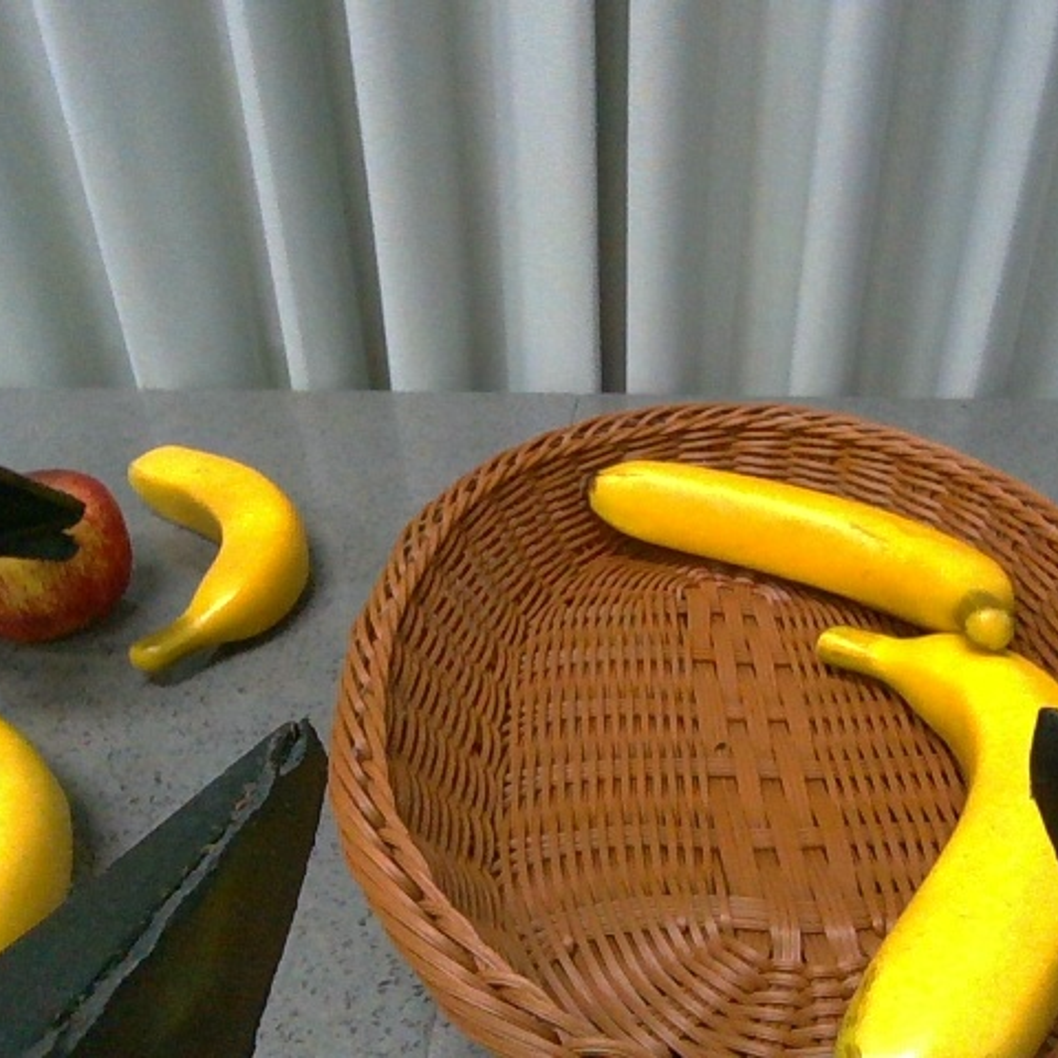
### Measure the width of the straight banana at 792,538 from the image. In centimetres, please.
The straight banana at 792,538: about 3.9 centimetres.

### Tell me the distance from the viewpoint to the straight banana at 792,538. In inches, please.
Around 14.5 inches.

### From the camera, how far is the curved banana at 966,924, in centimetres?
About 20.7 centimetres from the camera.

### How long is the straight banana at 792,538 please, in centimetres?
Maybe 17.8 centimetres.

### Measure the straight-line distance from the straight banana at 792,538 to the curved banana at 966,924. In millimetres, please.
Close to 186 millimetres.

